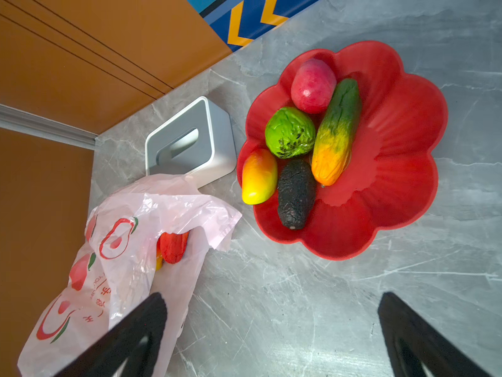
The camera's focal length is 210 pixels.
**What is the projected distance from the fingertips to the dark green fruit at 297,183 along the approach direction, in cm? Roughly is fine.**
About 17 cm.

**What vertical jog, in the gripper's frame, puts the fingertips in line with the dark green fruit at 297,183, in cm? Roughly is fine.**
3 cm down.

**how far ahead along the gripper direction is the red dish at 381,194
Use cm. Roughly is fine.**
About 16 cm.

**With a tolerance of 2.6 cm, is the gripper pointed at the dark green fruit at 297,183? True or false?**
False.

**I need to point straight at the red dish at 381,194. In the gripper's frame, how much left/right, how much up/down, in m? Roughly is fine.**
0.13 m to the right, then 0.04 m down.

